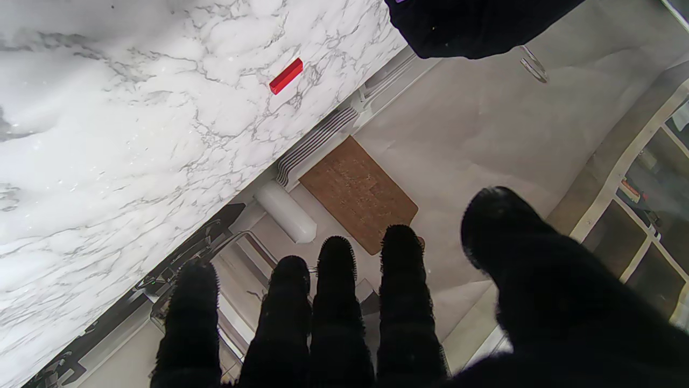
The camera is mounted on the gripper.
In this photo, of the point at 105,111 and the point at 297,117, the one closer to the camera is the point at 105,111.
The point at 237,34 is at a depth of 21.1 cm.
The camera sees the point at 37,215 at a depth of 19.8 cm.
